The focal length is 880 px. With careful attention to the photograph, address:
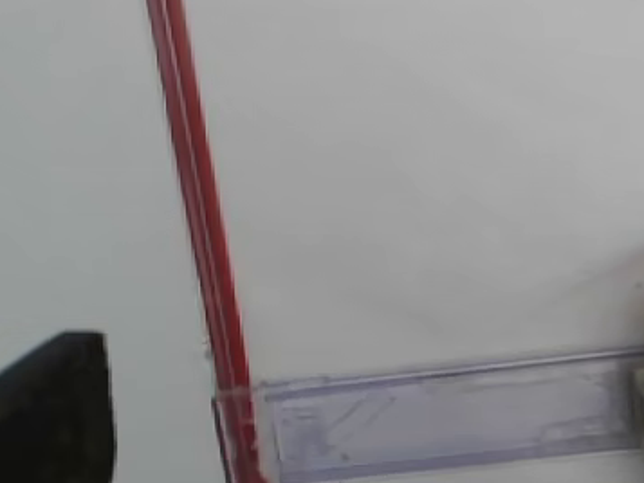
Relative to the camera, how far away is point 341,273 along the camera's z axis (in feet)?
0.915

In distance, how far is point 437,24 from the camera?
253 mm

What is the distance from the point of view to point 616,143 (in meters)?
0.257

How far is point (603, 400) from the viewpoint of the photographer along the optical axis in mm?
281

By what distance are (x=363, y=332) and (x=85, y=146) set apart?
10.3cm

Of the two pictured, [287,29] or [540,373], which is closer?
[287,29]

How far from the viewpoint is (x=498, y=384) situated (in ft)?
0.930

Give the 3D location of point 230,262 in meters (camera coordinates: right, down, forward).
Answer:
(-0.029, 0.006, 0.282)

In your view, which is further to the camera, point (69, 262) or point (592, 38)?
point (69, 262)

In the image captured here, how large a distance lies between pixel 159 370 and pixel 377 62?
0.403 feet

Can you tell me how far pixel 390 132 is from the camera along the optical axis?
26.4 centimetres

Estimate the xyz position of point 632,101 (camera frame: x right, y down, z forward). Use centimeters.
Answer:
(9.1, -4.1, 25.3)

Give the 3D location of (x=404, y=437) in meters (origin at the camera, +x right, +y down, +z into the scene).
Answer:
(0.027, 0.064, 0.293)

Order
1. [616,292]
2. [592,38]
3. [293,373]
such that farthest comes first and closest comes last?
1. [293,373]
2. [616,292]
3. [592,38]

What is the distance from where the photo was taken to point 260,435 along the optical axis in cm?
29.9

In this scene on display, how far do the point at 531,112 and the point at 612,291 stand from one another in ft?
0.204

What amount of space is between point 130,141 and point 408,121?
0.085 metres

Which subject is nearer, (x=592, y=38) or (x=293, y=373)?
(x=592, y=38)

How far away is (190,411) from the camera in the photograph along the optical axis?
0.299 metres

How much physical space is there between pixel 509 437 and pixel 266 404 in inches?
3.15

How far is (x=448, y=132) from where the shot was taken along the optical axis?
26.2 cm

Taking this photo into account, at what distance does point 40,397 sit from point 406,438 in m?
0.204

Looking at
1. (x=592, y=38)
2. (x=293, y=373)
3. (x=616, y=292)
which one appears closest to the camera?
(x=592, y=38)
